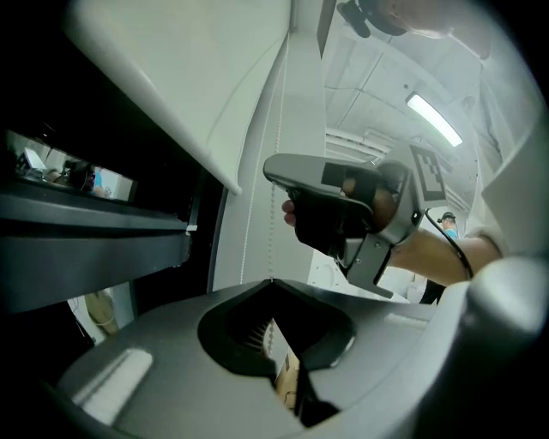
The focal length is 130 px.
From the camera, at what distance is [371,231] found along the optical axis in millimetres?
98

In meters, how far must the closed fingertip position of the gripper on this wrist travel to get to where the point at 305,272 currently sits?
0.19

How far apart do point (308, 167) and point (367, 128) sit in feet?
8.30

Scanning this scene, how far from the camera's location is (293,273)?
0.902 ft

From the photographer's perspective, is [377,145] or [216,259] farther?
[377,145]

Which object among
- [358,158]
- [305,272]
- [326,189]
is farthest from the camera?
[358,158]

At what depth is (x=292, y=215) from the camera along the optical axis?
159 mm

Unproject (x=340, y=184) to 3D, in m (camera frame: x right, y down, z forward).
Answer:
(0.053, -0.025, 0.091)

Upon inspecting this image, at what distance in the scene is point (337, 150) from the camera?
1.90 m

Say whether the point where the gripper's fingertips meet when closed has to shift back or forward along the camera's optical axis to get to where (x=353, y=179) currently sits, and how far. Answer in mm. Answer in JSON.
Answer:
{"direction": "back", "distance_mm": 21}

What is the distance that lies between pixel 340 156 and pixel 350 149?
8.10 inches

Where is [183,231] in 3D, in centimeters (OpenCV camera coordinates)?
(-18.0, 2.9, 23.1)

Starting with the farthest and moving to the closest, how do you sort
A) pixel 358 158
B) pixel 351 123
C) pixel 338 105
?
pixel 358 158 → pixel 351 123 → pixel 338 105

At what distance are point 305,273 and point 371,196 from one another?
236 millimetres

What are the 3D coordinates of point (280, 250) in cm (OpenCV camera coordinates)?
(1.9, 7.4, 28.2)

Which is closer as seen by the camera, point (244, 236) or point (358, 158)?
point (244, 236)

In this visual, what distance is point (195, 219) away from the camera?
0.801ft

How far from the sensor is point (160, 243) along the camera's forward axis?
0.574ft

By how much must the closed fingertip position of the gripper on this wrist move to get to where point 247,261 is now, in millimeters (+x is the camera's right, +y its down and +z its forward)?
(-65, 48, 173)

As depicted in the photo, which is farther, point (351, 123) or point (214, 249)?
point (351, 123)

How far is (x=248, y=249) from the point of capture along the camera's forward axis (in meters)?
0.29

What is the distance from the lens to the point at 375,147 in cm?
155.0

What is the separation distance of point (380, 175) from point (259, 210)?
242 mm

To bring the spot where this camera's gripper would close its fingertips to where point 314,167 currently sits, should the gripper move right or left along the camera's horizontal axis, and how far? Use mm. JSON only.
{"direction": "right", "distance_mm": 26}

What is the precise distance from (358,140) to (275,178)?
2159 millimetres

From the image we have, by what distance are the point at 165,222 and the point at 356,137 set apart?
7.362 ft
